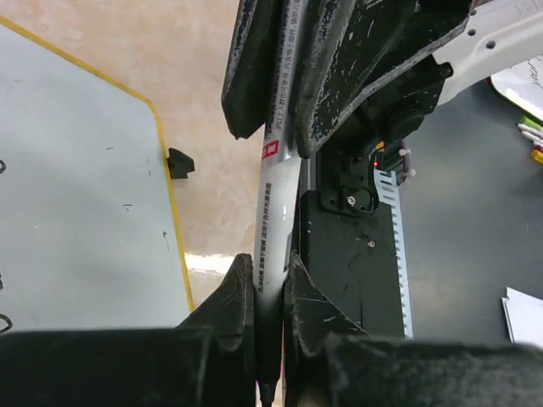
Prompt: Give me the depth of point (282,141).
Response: 9.5 centimeters

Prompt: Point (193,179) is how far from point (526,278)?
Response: 46.9 centimeters

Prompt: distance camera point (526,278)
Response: 51.6 centimeters

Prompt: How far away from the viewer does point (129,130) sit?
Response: 30.9 centimeters

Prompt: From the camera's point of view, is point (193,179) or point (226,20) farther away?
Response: Point (226,20)

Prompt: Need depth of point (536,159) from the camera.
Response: 64.1 centimeters

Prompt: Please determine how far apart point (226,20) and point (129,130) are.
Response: 24.1 centimeters

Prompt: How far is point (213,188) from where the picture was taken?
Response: 37.6 centimeters

